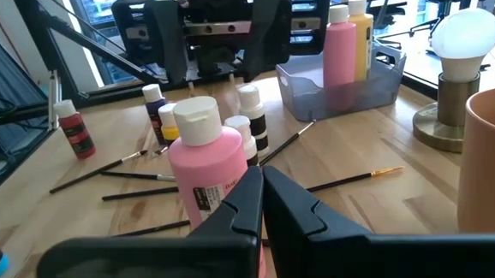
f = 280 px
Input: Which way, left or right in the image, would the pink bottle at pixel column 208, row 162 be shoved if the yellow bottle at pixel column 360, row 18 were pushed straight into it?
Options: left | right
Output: left
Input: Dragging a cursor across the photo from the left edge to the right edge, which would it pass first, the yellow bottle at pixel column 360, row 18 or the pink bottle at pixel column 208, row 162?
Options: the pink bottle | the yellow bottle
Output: the pink bottle
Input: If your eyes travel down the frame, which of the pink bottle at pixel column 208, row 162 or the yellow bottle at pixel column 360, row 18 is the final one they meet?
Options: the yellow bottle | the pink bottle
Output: the pink bottle
